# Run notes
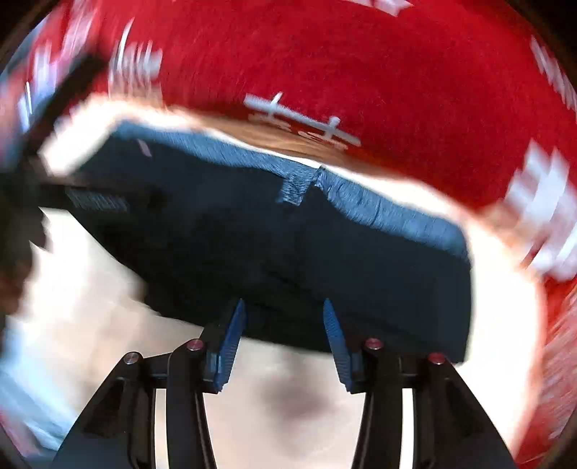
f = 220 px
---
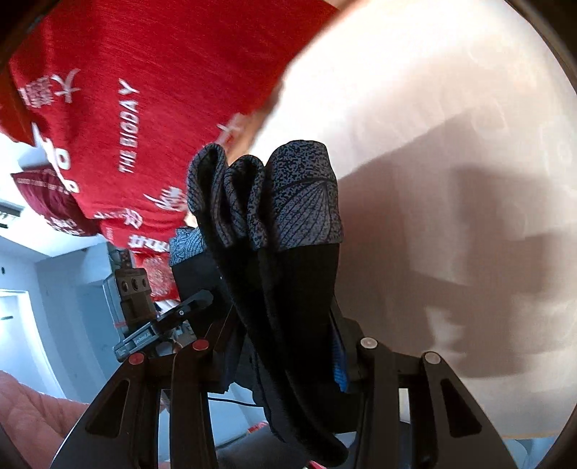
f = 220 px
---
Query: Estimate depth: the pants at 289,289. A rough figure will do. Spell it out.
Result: nine centimetres
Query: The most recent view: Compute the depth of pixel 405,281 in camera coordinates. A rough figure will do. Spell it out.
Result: seventeen centimetres
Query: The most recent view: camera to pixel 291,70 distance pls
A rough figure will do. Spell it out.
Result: twenty-one centimetres
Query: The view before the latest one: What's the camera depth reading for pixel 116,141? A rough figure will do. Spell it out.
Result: twenty-nine centimetres
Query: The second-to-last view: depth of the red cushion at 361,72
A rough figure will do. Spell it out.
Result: seventeen centimetres
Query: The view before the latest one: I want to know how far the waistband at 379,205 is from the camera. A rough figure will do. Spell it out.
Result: twenty-four centimetres
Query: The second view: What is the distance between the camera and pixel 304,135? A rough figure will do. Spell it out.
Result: twenty-four centimetres
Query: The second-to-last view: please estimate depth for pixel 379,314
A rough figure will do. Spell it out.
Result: nineteen centimetres
